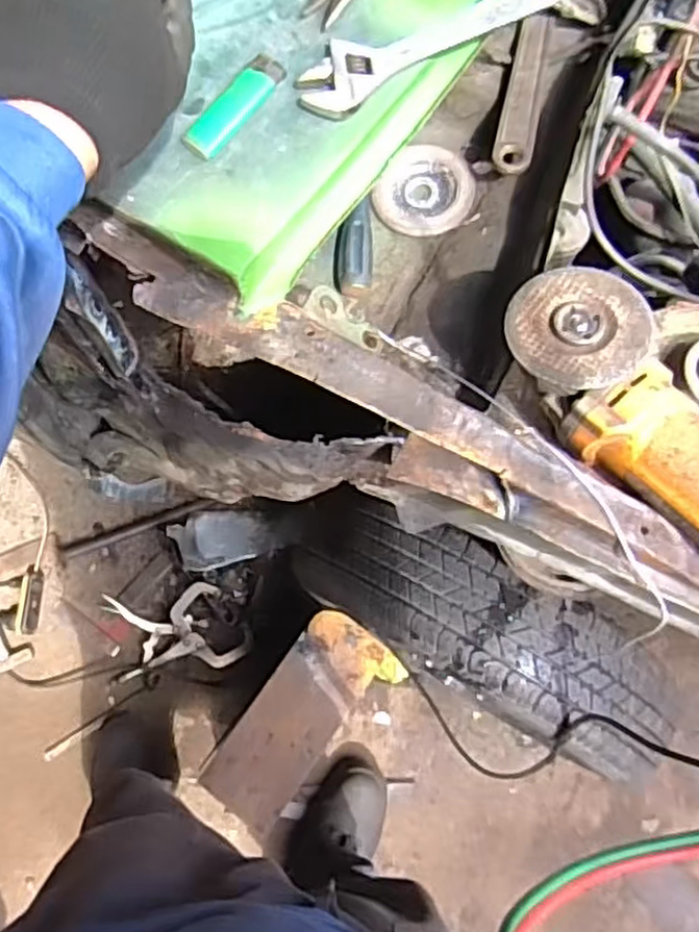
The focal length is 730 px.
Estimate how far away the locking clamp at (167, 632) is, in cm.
135.9
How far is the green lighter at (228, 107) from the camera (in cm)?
47.1
